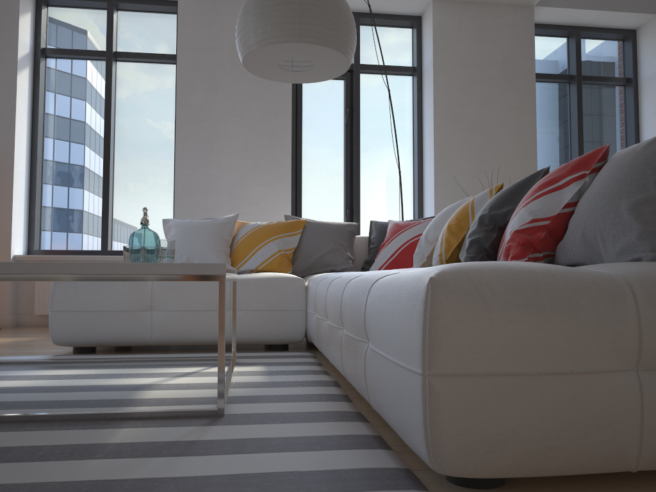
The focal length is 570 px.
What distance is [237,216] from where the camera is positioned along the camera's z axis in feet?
12.9

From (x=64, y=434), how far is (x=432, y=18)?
4921 millimetres

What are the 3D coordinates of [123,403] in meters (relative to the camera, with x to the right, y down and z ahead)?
(-0.63, 0.49, 1.77)

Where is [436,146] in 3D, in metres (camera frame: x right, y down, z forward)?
(0.99, -0.91, 5.20)

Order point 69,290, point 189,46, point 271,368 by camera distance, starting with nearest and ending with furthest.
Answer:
point 271,368 < point 69,290 < point 189,46

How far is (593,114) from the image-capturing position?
5926 mm

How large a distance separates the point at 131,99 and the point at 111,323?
3.03m

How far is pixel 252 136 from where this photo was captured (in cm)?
498

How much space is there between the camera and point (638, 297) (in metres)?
1.06

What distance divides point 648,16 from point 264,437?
6038 mm

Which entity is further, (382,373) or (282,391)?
(282,391)

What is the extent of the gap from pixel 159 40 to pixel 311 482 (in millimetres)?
5173

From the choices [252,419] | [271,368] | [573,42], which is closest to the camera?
[252,419]

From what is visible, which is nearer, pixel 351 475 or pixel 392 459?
pixel 351 475

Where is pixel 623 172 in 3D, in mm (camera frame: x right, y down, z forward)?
(822, -204, 1583)

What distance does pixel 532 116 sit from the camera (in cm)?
533

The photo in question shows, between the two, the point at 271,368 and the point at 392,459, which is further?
the point at 271,368

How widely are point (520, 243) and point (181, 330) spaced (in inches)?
74.0

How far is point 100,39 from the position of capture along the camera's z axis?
5.32 metres

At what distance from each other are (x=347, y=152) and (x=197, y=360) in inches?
130

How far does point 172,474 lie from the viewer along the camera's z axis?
1.13 m

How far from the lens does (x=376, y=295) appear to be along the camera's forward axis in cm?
138

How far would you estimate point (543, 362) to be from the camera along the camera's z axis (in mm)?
1006
